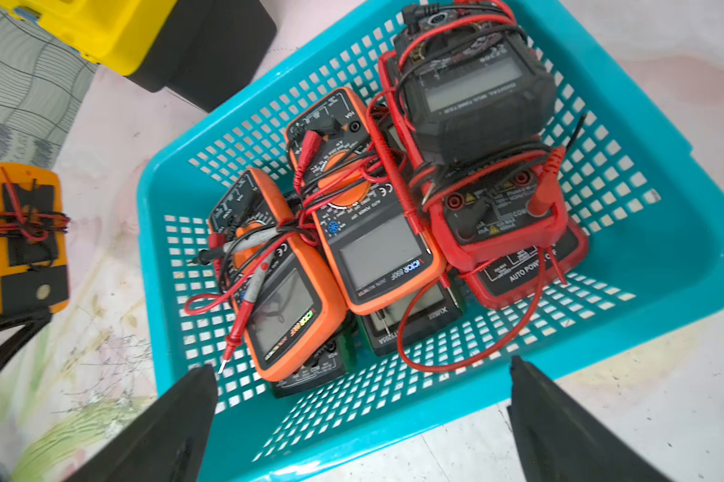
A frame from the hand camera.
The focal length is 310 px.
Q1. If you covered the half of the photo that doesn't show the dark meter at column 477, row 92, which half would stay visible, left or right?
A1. right

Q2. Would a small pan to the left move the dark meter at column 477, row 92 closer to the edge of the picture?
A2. yes

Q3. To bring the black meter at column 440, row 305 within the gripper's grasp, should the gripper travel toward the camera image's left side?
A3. no

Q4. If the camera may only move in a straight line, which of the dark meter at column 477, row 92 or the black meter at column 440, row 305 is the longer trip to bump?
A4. the black meter

